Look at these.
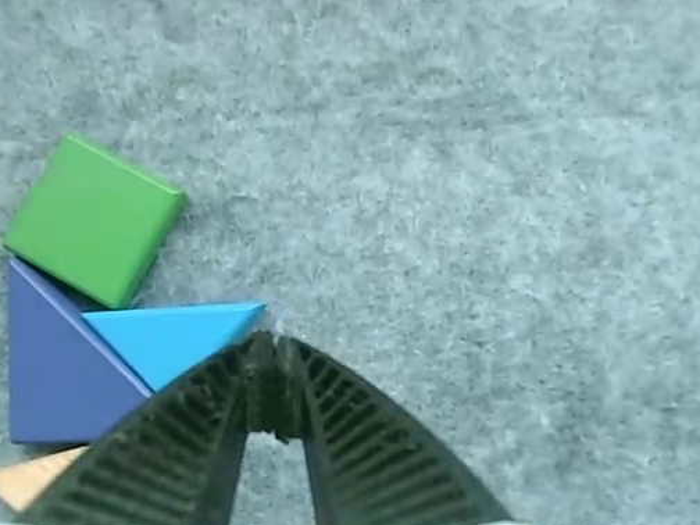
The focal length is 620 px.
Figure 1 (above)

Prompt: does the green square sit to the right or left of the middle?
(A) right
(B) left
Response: B

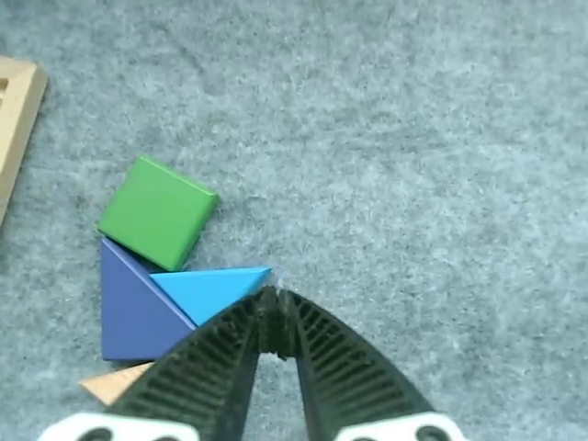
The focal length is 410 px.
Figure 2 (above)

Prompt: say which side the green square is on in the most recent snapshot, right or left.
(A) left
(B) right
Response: A

